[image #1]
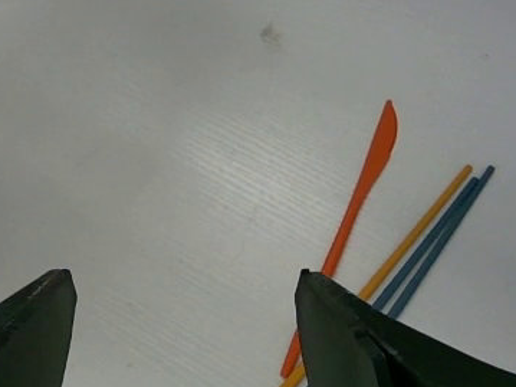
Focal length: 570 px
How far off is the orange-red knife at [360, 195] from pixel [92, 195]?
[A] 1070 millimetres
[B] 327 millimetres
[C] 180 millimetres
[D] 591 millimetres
[C]
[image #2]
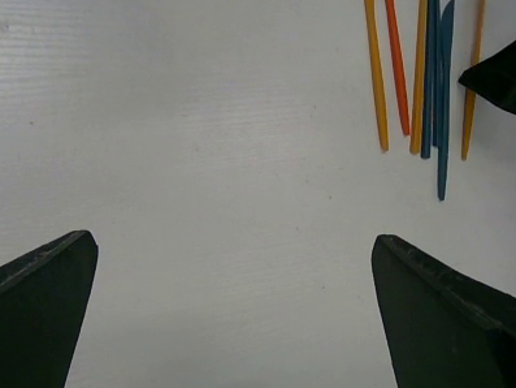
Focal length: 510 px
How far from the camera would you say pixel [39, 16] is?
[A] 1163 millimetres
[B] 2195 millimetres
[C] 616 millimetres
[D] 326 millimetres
[D]
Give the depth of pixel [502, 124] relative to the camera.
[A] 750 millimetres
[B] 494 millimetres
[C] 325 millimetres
[B]
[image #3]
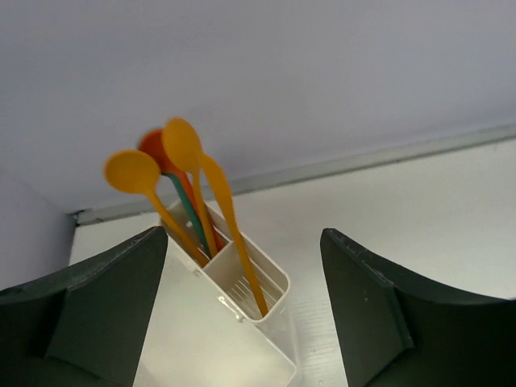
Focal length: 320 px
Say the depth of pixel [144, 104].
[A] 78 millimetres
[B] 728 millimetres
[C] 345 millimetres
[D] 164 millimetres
[C]
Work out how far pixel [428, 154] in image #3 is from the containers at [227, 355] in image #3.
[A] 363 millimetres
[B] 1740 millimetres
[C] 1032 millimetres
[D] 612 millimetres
[A]
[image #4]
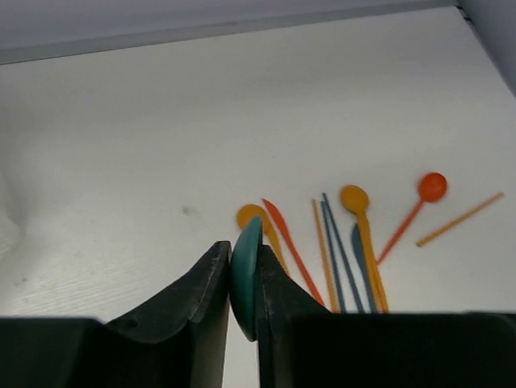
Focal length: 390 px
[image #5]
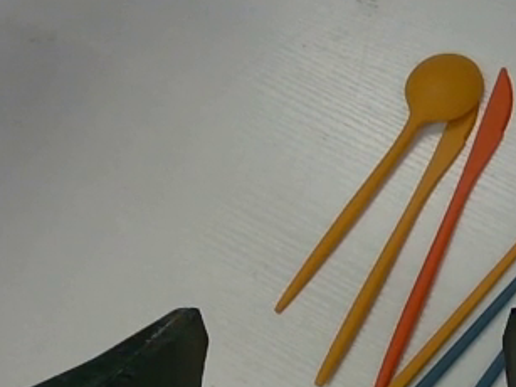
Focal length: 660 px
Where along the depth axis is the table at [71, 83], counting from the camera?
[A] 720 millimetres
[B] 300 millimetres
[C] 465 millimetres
[C]
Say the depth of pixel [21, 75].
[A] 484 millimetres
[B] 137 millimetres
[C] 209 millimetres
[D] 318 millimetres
[A]
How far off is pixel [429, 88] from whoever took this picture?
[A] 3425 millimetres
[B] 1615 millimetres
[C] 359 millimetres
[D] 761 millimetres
[C]
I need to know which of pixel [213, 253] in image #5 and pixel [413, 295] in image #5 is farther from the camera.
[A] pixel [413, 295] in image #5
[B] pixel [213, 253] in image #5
[B]
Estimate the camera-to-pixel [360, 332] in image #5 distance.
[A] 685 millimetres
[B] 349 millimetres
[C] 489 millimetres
[B]
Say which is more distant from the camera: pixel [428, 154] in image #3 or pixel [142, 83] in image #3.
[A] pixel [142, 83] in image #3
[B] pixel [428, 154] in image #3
[B]
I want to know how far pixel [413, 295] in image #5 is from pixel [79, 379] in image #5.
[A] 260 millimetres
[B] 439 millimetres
[A]
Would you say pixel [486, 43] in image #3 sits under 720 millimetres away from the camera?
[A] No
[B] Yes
[B]
